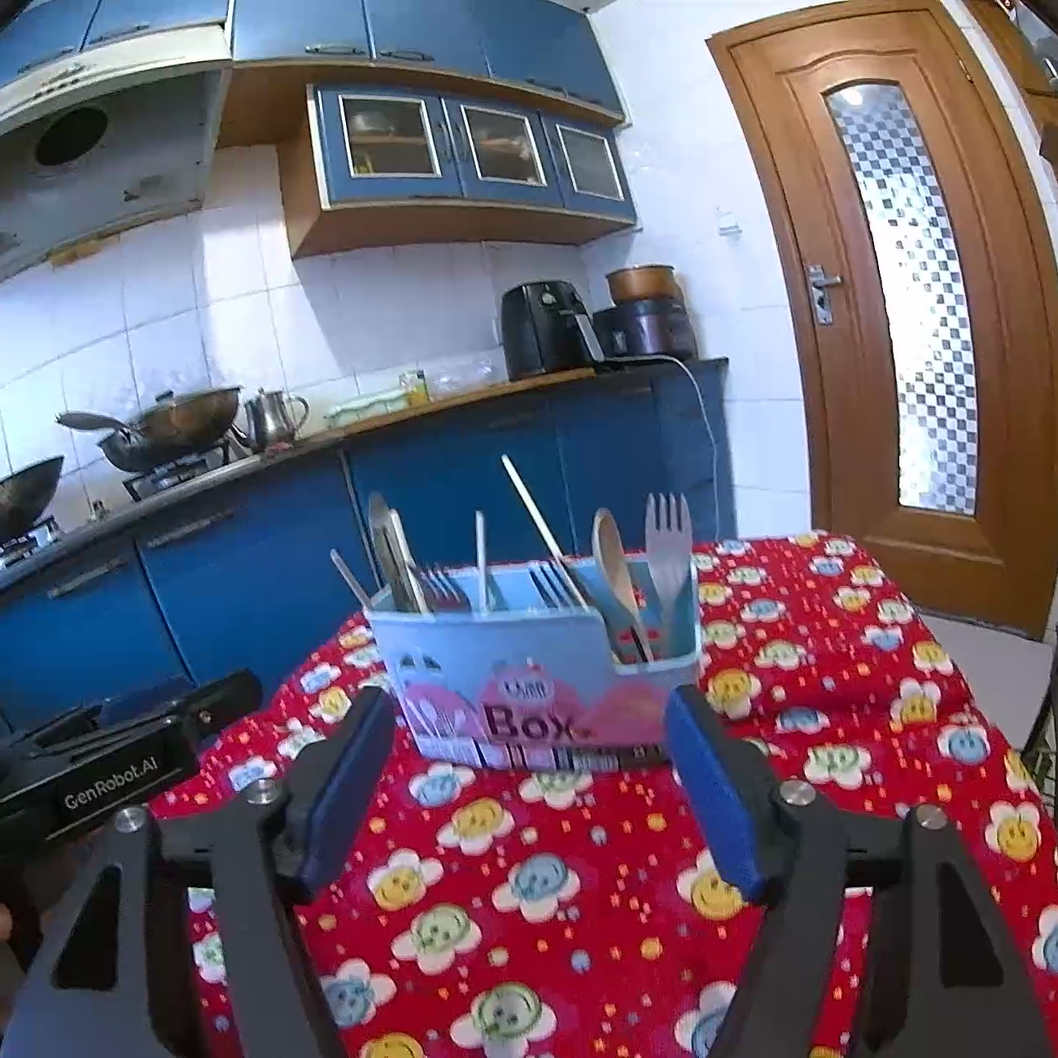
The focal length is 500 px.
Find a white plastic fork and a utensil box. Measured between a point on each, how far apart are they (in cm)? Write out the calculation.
White plastic fork: pixel (668, 526), depth ≈ 27.7 cm
Utensil box: pixel (518, 684), depth ≈ 26.3 cm
Gap across the image ≈ 12.1 cm
Depth gap = 27.7 - 26.3 = 1.4 cm
Total distance = √(gap across the image² + depth gap²) = √(12.1² + 1.4²) = 12.2 cm
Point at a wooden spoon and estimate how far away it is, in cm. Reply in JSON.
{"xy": [609, 553], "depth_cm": 27.5}
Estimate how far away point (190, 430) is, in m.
0.742
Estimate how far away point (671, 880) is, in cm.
18.9
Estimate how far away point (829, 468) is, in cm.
129.9
